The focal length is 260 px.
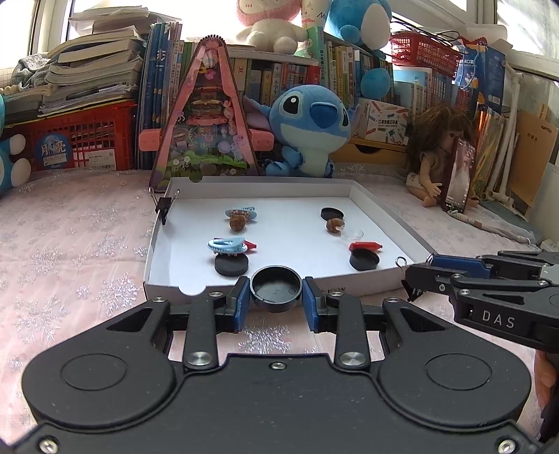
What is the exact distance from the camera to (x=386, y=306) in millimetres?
91

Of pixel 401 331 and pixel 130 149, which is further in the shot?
pixel 130 149

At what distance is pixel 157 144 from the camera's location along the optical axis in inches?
15.17

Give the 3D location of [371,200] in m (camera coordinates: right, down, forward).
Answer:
(0.146, -0.030, 0.388)

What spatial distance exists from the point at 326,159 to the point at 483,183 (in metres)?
0.608

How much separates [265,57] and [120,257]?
44.0 centimetres

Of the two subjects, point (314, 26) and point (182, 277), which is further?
point (314, 26)

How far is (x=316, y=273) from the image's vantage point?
0.261m

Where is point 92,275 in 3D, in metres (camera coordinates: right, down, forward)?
(-0.181, 0.055, 0.203)

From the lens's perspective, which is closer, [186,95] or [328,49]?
[186,95]

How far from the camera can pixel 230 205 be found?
36.7cm

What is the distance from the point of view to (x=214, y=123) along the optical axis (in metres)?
0.377

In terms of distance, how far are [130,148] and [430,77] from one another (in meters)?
0.723

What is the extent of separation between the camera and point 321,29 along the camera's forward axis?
0.449 meters

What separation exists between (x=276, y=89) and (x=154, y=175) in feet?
0.987

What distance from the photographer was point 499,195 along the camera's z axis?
23.75 inches

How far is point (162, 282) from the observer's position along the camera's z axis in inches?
8.05

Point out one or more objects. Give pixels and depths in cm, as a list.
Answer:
- pink snowflake cloth (70,244): 23.2 cm
- white box lid (285,233): 32.2 cm
- pink triangular toy case (206,122): 37.3 cm
- Stitch plush (311,129): 39.9 cm
- round black cap (276,287): 16.1 cm
